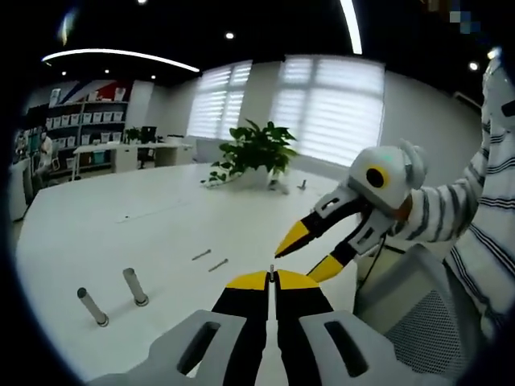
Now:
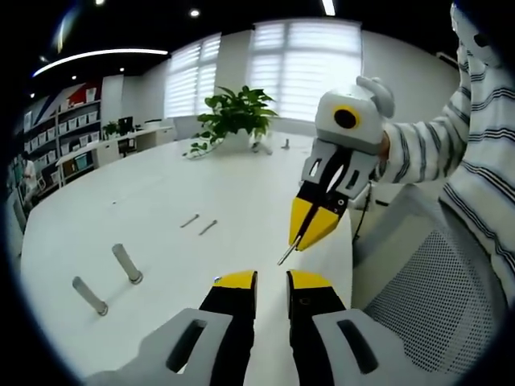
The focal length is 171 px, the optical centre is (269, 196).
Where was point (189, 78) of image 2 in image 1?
[217, 100]
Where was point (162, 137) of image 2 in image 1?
[182, 153]
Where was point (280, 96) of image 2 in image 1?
[302, 133]
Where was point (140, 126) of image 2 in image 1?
[162, 138]
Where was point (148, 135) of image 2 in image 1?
[168, 149]
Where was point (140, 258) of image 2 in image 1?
[147, 281]
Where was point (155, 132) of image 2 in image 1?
[176, 148]
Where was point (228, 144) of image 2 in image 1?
[246, 178]
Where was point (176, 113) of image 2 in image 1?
[199, 133]
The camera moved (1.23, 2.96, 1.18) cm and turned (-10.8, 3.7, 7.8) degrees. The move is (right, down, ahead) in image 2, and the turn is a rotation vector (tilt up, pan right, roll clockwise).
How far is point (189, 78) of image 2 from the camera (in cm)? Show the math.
Same point in image 1: (217, 100)
Lens distortion: too large to triangulate
Depth ≈ 264.4 cm
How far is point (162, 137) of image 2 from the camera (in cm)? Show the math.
Same point in image 1: (182, 153)
Lens distortion: too large to triangulate
Depth ≈ 248.4 cm
